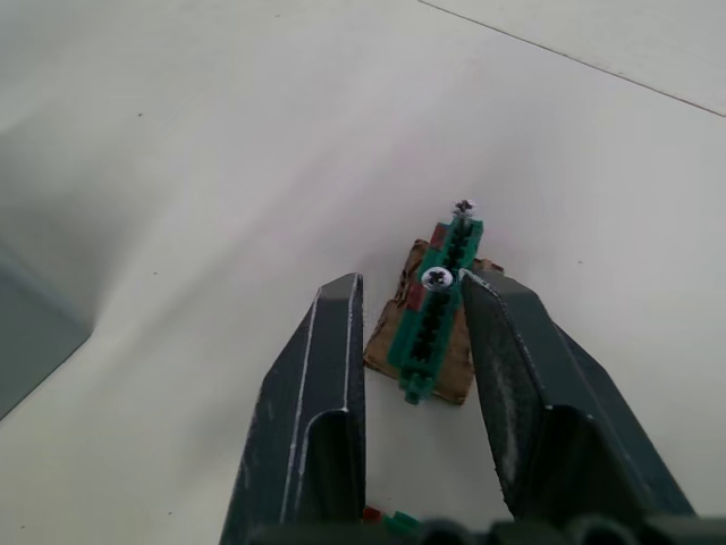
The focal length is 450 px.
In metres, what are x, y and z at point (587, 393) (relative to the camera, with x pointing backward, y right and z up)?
(-0.061, 0.031, -0.017)

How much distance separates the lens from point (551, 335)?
0.069 metres

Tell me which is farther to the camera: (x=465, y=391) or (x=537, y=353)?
(x=465, y=391)

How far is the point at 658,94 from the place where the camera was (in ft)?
0.534

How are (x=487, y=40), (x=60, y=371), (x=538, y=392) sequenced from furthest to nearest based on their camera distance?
(x=487, y=40)
(x=60, y=371)
(x=538, y=392)

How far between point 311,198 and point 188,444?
0.082 meters

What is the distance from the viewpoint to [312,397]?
6.2 cm

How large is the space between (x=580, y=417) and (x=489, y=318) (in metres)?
0.023

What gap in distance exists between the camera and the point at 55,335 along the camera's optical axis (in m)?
0.117

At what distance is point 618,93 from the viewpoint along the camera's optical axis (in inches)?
6.45

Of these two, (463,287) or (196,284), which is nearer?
(463,287)

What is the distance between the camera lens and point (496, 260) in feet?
0.437

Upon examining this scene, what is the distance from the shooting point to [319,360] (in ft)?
0.222

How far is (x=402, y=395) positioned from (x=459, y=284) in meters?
0.033

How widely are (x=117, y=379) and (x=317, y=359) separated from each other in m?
0.080

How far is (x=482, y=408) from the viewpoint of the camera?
85mm

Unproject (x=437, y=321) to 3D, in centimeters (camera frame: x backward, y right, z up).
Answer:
(-10.5, 1.7, -1.2)

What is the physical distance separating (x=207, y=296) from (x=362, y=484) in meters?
0.080

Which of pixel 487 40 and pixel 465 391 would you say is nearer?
pixel 465 391

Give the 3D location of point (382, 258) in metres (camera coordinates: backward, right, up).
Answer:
(-0.136, 0.006, 0.003)

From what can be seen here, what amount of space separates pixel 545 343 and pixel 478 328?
20mm

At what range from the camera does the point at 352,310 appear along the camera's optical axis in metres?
0.078

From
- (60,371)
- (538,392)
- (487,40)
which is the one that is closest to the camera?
(538,392)
